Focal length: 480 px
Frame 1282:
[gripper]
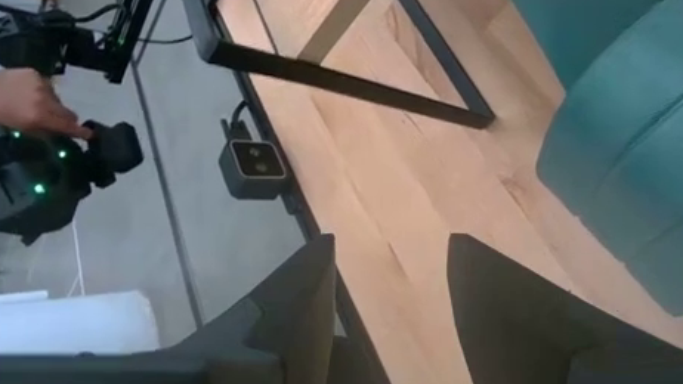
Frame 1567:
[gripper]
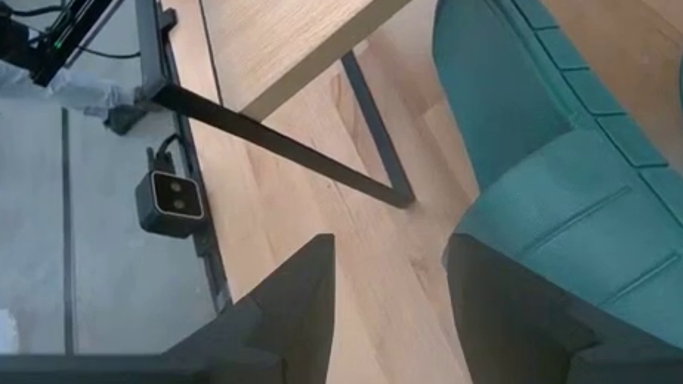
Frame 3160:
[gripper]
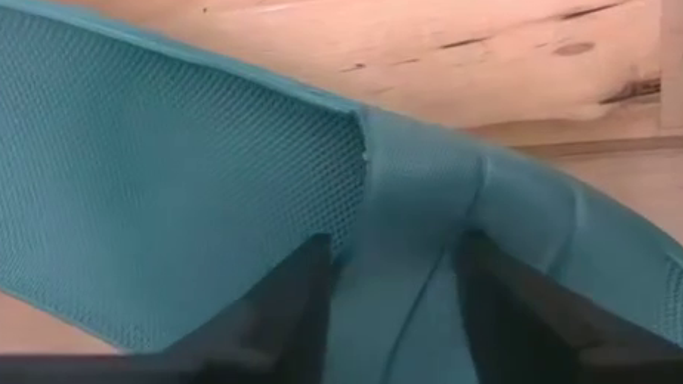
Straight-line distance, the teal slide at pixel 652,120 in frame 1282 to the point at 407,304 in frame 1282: 22.5 cm.
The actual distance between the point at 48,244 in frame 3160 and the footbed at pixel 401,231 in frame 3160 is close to 9.9 cm.
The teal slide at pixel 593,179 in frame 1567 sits 14.8 cm from the camera.
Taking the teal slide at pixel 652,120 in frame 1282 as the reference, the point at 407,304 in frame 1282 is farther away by 20.0 cm.
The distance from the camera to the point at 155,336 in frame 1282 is 266.3 cm.
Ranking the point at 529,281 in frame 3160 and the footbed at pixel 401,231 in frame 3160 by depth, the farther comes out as the footbed at pixel 401,231 in frame 3160.
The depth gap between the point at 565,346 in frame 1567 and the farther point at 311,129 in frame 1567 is 30.8 cm.
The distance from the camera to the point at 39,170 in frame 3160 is 13.2 cm.
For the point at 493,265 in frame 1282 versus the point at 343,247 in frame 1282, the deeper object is the point at 343,247 in frame 1282.
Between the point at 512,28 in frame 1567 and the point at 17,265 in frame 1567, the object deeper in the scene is the point at 17,265 in frame 1567.
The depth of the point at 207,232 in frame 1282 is 224.5 cm.
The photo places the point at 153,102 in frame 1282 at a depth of 283.1 cm.
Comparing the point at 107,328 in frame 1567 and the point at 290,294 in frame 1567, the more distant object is the point at 107,328 in frame 1567.
